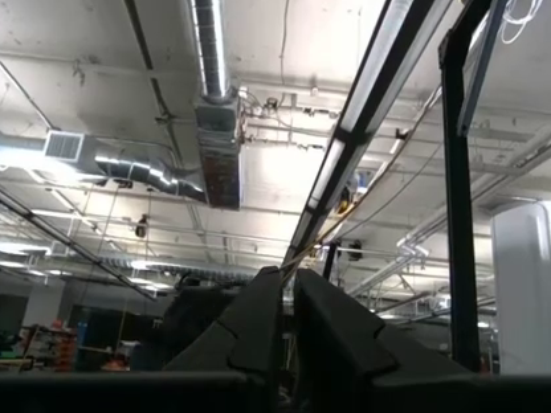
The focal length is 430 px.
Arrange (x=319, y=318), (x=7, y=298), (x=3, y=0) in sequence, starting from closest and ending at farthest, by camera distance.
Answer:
(x=319, y=318) < (x=3, y=0) < (x=7, y=298)

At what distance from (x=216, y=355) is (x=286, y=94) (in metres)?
2.859

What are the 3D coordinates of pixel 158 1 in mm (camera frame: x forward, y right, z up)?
(2272, -632, 1101)

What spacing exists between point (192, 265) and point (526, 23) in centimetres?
409.0

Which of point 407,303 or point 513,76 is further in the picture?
point 407,303

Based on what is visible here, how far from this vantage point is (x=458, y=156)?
2.770 feet

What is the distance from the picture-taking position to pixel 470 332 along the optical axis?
0.713 metres

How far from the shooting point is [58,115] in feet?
10.753

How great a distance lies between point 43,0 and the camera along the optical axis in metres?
2.308

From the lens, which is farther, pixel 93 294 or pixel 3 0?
pixel 93 294

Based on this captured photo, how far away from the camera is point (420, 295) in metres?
4.955

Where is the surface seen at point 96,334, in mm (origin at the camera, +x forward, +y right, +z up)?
(4630, -1997, -1421)

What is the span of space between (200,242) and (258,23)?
132.56 inches

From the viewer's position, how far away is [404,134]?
3069 mm

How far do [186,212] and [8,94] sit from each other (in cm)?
216.2

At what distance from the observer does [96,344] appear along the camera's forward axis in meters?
4.584

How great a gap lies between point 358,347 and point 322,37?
2522mm

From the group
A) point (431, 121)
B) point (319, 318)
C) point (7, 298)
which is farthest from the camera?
point (7, 298)

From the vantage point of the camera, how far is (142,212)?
490.0cm

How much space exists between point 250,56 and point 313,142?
2.899 feet

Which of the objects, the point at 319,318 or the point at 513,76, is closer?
the point at 319,318

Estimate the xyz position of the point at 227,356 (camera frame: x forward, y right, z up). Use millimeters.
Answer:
(62, -7, -22)

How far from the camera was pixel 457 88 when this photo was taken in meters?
0.914
